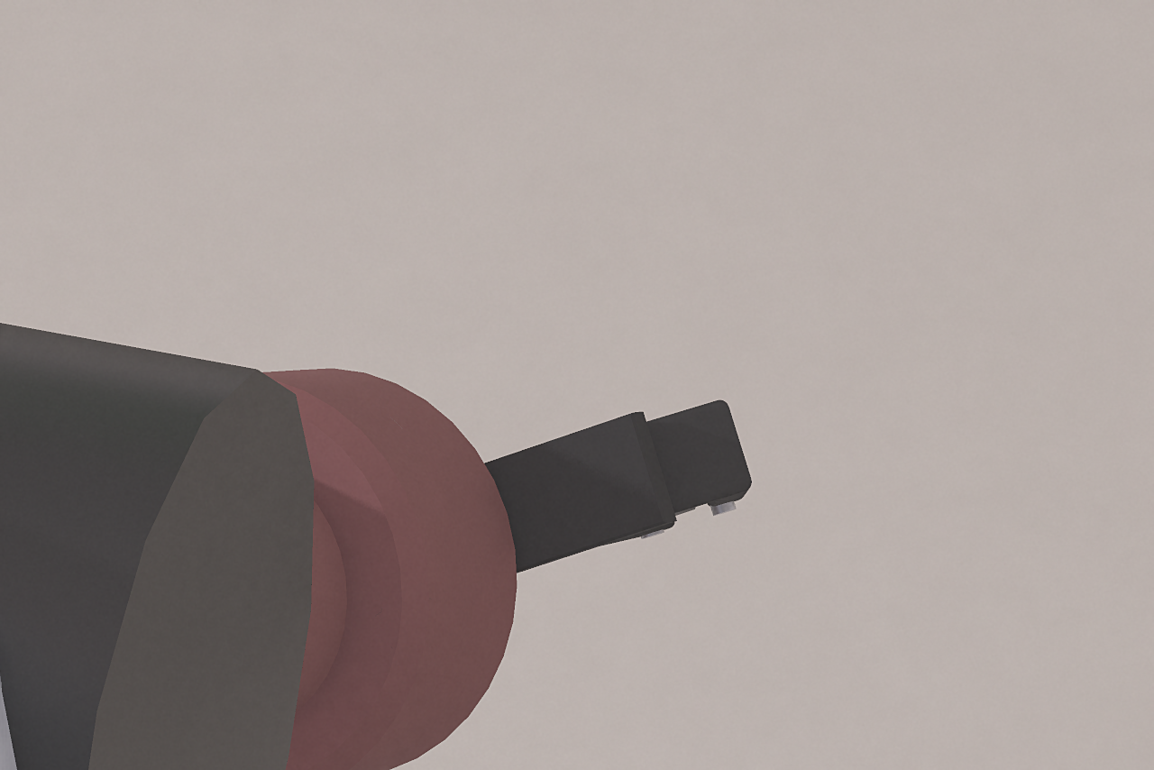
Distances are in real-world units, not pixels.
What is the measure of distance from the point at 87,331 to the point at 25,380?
1628mm

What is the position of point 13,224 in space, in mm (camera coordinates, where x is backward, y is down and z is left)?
(-2195, -92, 324)

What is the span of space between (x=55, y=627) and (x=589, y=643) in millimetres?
1473

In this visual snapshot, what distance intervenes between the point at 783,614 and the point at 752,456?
0.118 meters

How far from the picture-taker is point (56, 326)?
2.131m

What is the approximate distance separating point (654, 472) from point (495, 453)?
4.531ft

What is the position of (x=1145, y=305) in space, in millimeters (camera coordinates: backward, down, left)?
(-2146, -45, -320)

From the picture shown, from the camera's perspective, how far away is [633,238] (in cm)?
218.7

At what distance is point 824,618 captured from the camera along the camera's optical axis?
196.7 centimetres

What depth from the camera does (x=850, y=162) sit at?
7.339ft

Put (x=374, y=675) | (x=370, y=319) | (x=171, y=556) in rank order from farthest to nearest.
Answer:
(x=370, y=319) → (x=374, y=675) → (x=171, y=556)

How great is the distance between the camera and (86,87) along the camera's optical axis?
2287 millimetres

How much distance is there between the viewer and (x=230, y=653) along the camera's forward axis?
1.771ft

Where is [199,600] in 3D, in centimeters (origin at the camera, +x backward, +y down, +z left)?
(-51.9, 2.9, 5.1)

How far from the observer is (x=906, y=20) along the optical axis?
7.668ft

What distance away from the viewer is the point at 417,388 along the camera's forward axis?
2094 mm

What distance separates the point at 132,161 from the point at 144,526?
1763 millimetres

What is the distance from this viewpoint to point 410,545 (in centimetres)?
64.5

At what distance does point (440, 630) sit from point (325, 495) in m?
0.030

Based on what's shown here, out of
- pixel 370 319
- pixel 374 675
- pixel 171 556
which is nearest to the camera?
pixel 171 556

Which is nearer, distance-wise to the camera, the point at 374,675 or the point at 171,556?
the point at 171,556

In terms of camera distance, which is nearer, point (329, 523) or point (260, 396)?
point (260, 396)
